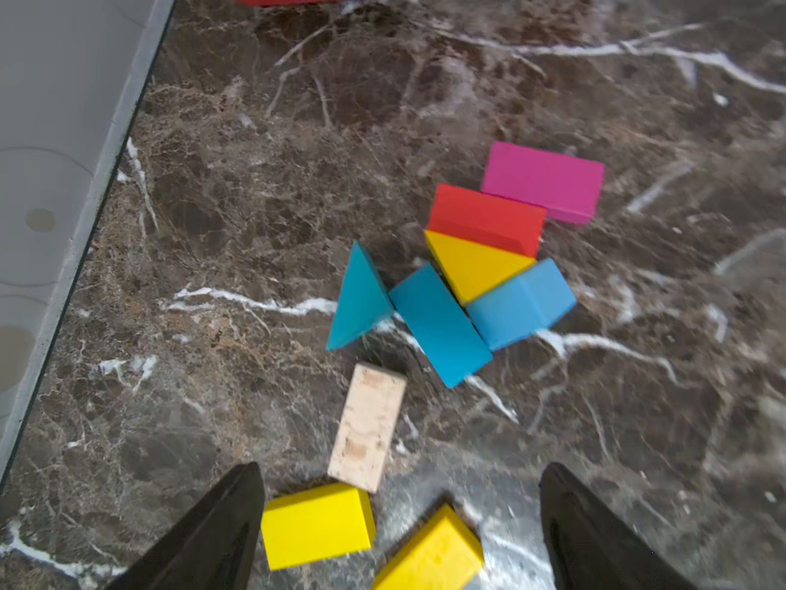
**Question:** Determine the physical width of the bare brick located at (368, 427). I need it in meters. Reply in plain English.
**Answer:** The width of the bare brick located at (368, 427) is 0.030 meters.

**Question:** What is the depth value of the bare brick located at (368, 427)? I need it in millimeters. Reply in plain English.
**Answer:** The camera sees the bare brick located at (368, 427) at a depth of 181 millimeters.

